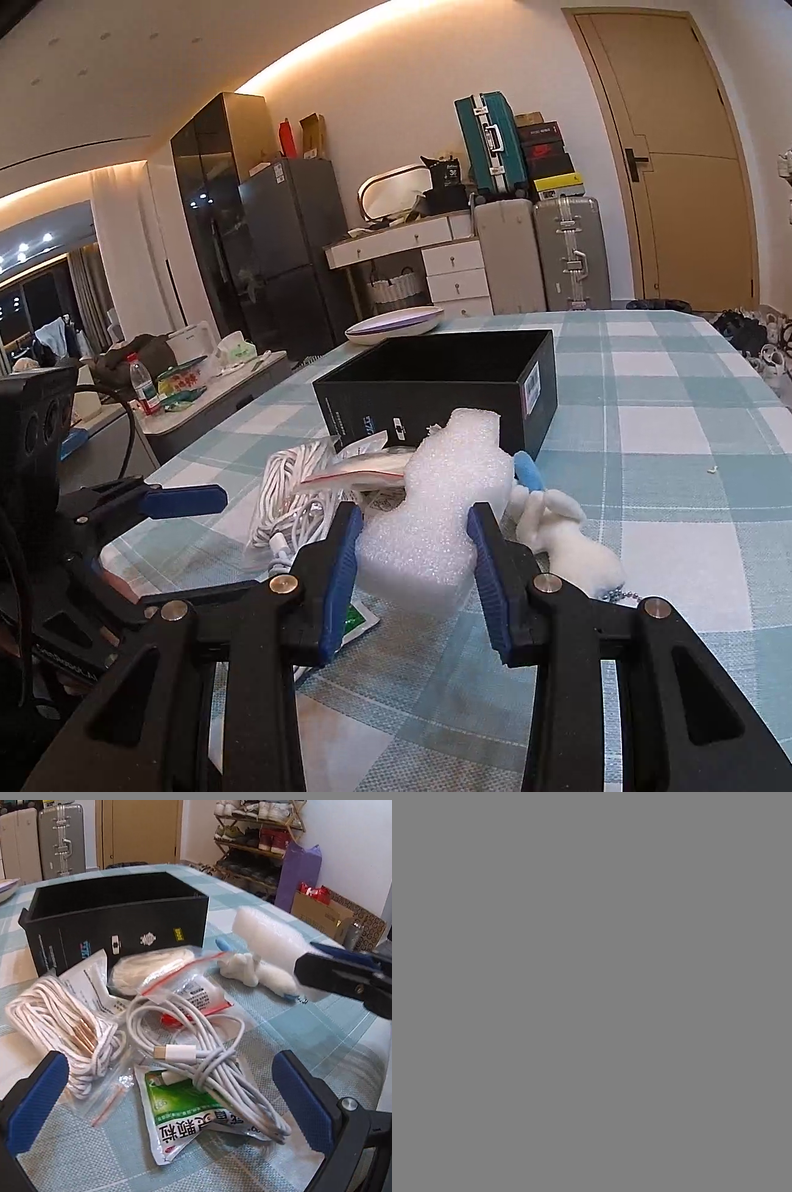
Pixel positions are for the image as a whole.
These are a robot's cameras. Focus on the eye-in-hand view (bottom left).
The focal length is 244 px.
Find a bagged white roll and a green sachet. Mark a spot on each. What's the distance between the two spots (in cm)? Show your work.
Bagged white roll: pixel (141, 968), depth: about 18.2 cm
Green sachet: pixel (185, 1111), depth: about 12.5 cm
Difference in the image plane: about 8.9 cm
Depth difference = 18.2 - 12.5 = 5.7 cm
Total distance = sqrt(difference in the image plane^2 + depth difference^2) = sqrt(8.9^2 + 5.7^2) = 10.6 cm
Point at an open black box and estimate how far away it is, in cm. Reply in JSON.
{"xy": [118, 924], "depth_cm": 21.2}
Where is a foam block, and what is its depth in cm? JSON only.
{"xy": [269, 944], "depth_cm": 15.1}
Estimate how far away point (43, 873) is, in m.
1.56
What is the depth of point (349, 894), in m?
1.11
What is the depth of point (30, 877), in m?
1.52
